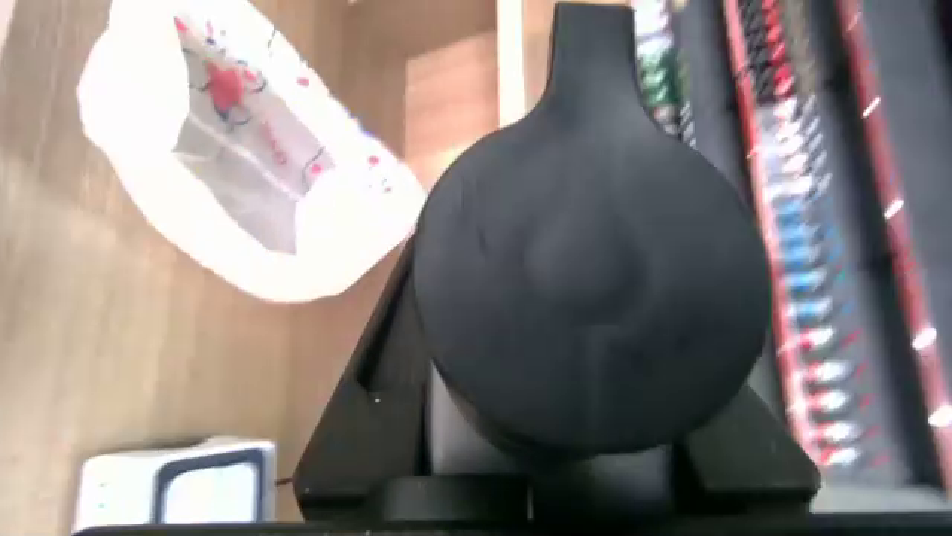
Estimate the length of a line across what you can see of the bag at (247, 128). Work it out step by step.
True span ≈ 18.1 cm
Endpoints: (150, 222), (310, 70)
Span in pixels = √((310 - 150)² + (222 - 70)²) = 221 px
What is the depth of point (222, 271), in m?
0.420
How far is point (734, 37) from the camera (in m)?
0.566
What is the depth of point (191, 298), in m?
0.447
